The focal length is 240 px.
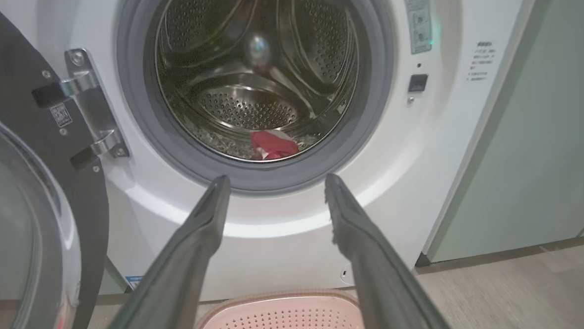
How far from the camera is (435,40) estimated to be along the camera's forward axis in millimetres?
289

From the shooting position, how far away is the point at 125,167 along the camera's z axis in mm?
346

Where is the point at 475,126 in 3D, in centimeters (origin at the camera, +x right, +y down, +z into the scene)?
(26.1, -5.4, 34.8)

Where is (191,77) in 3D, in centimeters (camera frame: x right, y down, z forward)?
(-26.6, -22.8, 62.4)

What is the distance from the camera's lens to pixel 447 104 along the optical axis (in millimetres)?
321

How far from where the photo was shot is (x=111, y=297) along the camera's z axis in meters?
0.592

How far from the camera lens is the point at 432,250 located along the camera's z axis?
0.544m

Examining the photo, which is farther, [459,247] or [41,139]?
[459,247]

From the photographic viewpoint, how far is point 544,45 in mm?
294

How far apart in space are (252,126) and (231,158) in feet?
0.935

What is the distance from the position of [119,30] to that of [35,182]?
0.176m

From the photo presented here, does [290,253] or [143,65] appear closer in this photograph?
[143,65]

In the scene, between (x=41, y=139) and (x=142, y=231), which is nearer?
(x=41, y=139)

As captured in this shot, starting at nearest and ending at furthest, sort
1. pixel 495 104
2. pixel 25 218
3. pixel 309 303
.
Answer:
pixel 25 218 < pixel 495 104 < pixel 309 303

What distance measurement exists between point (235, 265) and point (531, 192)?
23.00 inches

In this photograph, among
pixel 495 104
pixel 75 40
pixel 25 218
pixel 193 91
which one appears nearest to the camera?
pixel 25 218

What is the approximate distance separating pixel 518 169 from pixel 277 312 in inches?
19.54

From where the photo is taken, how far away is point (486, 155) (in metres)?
0.390

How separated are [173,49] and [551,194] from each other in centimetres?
86.2

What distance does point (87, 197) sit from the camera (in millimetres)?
274

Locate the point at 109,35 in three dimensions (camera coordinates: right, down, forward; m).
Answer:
(-0.198, -0.140, 0.246)

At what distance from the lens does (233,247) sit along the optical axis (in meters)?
0.446

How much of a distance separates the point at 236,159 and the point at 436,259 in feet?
1.597
